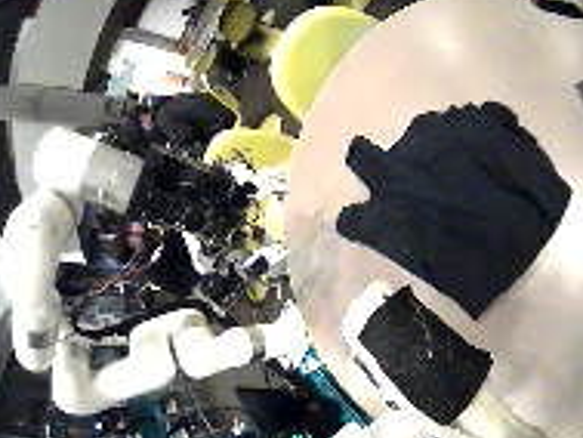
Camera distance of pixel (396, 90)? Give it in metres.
0.423 metres
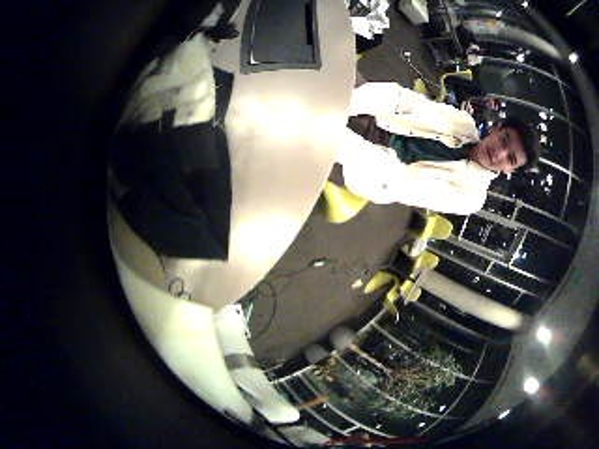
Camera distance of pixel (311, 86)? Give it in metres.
0.191 metres
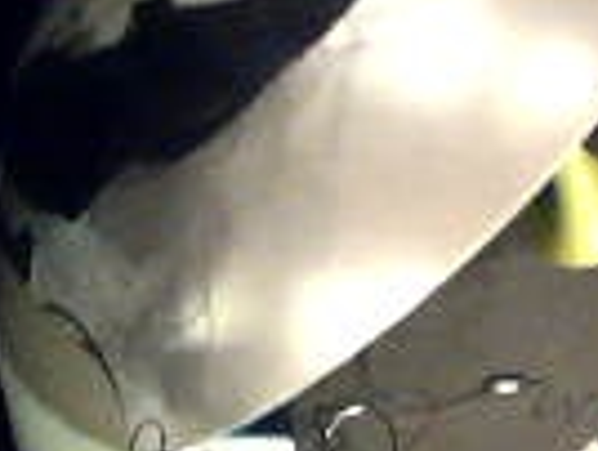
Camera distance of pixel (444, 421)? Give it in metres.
1.129 metres
